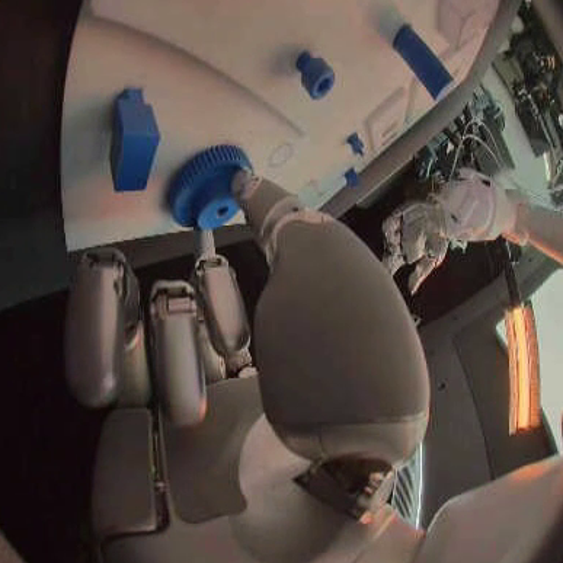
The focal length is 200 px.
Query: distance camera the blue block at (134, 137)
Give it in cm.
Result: Around 3.9 cm
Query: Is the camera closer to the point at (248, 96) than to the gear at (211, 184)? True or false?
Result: True
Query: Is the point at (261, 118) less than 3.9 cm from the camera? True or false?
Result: False
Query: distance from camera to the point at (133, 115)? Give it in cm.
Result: Around 4.0 cm
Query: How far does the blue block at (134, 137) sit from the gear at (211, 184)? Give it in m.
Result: Around 0.063 m
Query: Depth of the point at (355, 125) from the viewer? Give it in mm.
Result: Around 166 mm
